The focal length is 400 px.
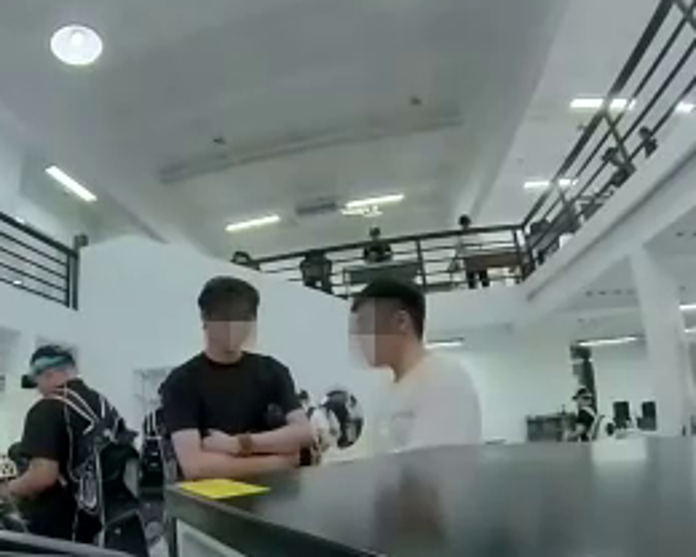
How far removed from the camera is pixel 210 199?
621.1 cm

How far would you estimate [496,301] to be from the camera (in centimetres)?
542.0

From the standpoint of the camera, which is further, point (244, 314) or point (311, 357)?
point (311, 357)

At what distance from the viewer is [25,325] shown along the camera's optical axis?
334.3 cm

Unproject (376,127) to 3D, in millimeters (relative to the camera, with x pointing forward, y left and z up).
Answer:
(5900, -437, 2117)

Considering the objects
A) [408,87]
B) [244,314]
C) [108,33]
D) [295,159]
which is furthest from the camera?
[295,159]

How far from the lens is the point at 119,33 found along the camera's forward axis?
344.3 centimetres

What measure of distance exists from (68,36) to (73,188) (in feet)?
7.786

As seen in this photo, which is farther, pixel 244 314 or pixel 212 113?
pixel 212 113

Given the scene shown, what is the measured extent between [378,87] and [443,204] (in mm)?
2427

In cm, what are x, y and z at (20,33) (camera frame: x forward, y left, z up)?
(288.7, 280.1, 254.6)

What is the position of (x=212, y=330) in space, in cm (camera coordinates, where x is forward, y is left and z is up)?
(128.4, 44.2, -16.4)

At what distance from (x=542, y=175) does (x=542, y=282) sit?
1.647 m

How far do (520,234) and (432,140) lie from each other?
5.998 feet

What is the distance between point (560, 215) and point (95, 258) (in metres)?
5.463

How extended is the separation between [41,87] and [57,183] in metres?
1.570

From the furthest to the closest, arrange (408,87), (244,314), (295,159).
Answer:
(295,159) > (408,87) > (244,314)

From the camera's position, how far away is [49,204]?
4445 millimetres

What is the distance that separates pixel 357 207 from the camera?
22.856 feet

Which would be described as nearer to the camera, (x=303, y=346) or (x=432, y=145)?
(x=303, y=346)

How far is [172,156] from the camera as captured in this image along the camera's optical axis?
527.2cm

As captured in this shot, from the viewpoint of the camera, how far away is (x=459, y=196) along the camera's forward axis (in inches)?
271.07

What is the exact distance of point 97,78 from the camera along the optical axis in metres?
3.769
